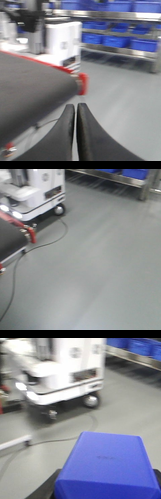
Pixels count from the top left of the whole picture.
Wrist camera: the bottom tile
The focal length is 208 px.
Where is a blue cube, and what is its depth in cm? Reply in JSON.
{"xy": [107, 460], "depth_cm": 11.1}
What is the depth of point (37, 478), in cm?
143.0
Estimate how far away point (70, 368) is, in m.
1.823
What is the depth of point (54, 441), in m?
1.782
